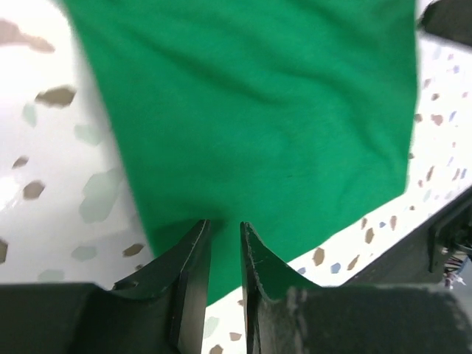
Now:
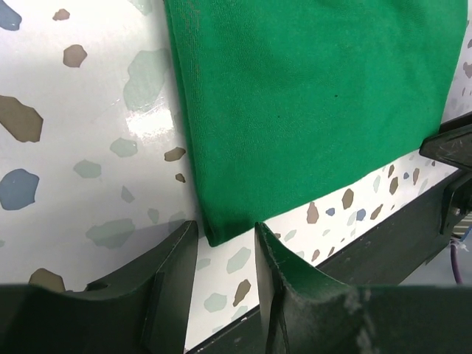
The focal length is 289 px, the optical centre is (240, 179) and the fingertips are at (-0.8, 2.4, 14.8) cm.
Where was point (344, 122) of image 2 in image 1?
[299, 199]
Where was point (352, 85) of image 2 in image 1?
[305, 164]
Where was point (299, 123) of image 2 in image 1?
[255, 206]
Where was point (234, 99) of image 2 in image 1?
[186, 198]
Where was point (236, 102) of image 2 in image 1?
[188, 199]
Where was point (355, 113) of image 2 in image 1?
[310, 189]
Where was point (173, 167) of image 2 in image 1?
[133, 260]
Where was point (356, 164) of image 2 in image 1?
[317, 233]
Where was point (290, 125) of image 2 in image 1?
[247, 208]
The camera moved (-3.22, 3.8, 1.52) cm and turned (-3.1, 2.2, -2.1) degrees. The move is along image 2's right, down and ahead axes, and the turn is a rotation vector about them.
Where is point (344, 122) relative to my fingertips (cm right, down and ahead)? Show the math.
In image 1: (299, 199)
Lens distortion: small
Corrected for the turn = (299, 199) rotated by (3.1, -2.2, 2.1) degrees = (287, 185)
Shift in y = 185 - 122 = 63 px
Pixels from centre = 185 - 179 = 6 px
Depth = (focal length * move down - pixels from centre * move ahead) / shift = (289 * 3.8 - 6 * 1.52) / 63 = (1098.2 - 9.12) / 63 = 1089.08 / 63 = 17.3 cm
Right of the camera = (x - centre x) * depth / focal length = (344 - 240) * 17.3 / 289 = 6.2 cm
Down from the camera = (y - centre y) * depth / focal length = (122 - 179) * 17.3 / 289 = -3.4 cm
From the fingertips = (right, down, depth) - fingertips = (6.2, -3.4, 17.3) - (-0.8, 2.4, 14.8) = (7.0, -5.8, 2.5) cm
Between the fingers? no
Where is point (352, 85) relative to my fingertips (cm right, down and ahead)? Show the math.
In image 1: (305, 164)
Lens distortion: small
Corrected for the turn = (305, 164) rotated by (3.1, -2.2, 2.1) degrees = (294, 151)
Shift in y = 151 - 85 = 66 px
Pixels from centre = 151 - 179 = -28 px
Depth = (focal length * move down - pixels from centre * move ahead) / shift = (289 * 3.8 - (-28) * 1.52) / 66 = (1098.2 - (-42.56)) / 66 = 1140.76 / 66 = 17.3 cm
Right of the camera = (x - centre x) * depth / focal length = (352 - 240) * 17.3 / 289 = 6.7 cm
Down from the camera = (y - centre y) * depth / focal length = (85 - 179) * 17.3 / 289 = -5.6 cm
From the fingertips = (right, down, depth) - fingertips = (6.7, -5.6, 17.3) - (-0.8, 2.4, 14.8) = (7.5, -8.0, 2.5) cm
Between the fingers? no
